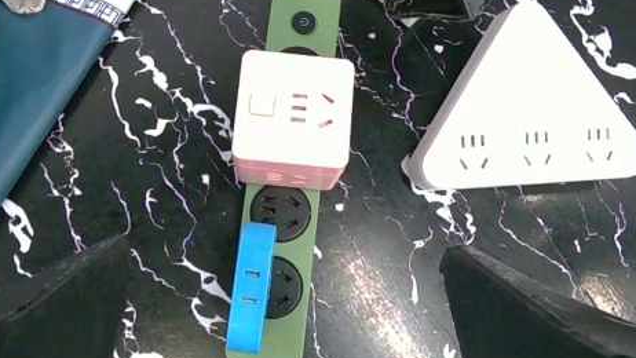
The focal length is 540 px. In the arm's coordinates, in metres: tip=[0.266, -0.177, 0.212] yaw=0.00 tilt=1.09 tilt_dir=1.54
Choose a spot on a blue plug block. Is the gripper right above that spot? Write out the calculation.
Blue plug block: at (249, 302)
Going straight down, the gripper lands at: (275, 282)
Offset right in the image ≈ -0.013 m
Offset up in the image ≈ -0.012 m
Image right, in the arm's axes = (cos(yaw), sin(yaw)) = (cos(0.00), sin(0.00)) = (1.000, 0.000)
Image up, in the arm's axes = (-sin(yaw), cos(yaw)) = (0.000, 1.000)
Move = offset right × image right + offset up × image up = -0.013 × (1.000, 0.000) + (-0.012) × (0.000, 1.000) = (-0.013, -0.012) m
New position = tip + move = (0.266, -0.177) + (-0.013, -0.012) = (0.253, -0.189) m
Distance to move = √((-0.013)² + (-0.012)²) = 0.018 m
Lined up (within 0.02 m)? 0.018 < 0.02, so yes
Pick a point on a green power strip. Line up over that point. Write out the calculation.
Green power strip: at (304, 10)
Going straight down, the gripper lands at: (275, 282)
Offset right in the image ≈ 0.017 m
Offset up in the image ≈ 0.175 m
Image right, in the arm's axes = (cos(yaw), sin(yaw)) = (cos(0.00), sin(0.00)) = (1.000, 0.000)
Image up, in the arm's axes = (-sin(yaw), cos(yaw)) = (0.000, 1.000)
Move = offset right × image right + offset up × image up = 0.017 × (1.000, 0.000) + 0.175 × (0.000, 1.000) = (0.017, 0.175) m
New position = tip + move = (0.266, -0.177) + (0.017, 0.175) = (0.283, -0.002) m
Distance to move = √(0.017² + 0.175²) = 0.176 m
Lined up before moving (within 0.02 m)? 0.176 ≥ 0.02, so no
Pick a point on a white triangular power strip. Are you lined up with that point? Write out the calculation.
White triangular power strip: at (529, 117)
Going straight down, the gripper lands at: (275, 282)
Offset right in the image ≈ 0.158 m
Offset up in the image ≈ 0.103 m
Image right, in the arm's axes = (cos(yaw), sin(yaw)) = (cos(0.00), sin(0.00)) = (1.000, 0.000)
Image up, in the arm's axes = (-sin(yaw), cos(yaw)) = (0.000, 1.000)
Move = offset right × image right + offset up × image up = 0.158 × (1.000, 0.000) + 0.103 × (0.000, 1.000) = (0.158, 0.103) m
New position = tip + move = (0.266, -0.177) + (0.158, 0.103) = (0.424, -0.074) m
Distance to move = √(0.158² + 0.103²) = 0.189 m
Lined up (within 0.02 m)? 0.189 ≥ 0.02, so no
